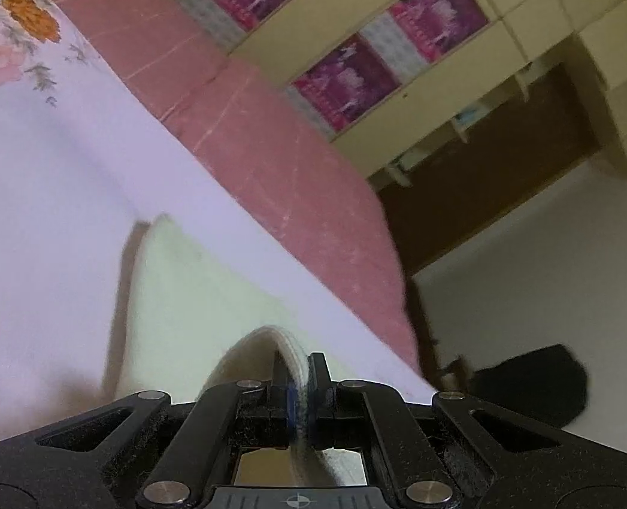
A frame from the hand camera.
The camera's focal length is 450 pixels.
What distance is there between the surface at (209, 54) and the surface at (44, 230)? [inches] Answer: Roughly 63.9 in.
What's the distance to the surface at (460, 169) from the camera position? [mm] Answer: Somewhere near 3202 mm.
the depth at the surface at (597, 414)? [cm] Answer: Close to 209.1 cm.
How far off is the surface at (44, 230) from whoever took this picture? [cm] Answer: 19.5 cm from the camera.
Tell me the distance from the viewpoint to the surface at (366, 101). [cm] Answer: It's 244.1 cm away.
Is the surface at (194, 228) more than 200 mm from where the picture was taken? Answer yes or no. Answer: yes
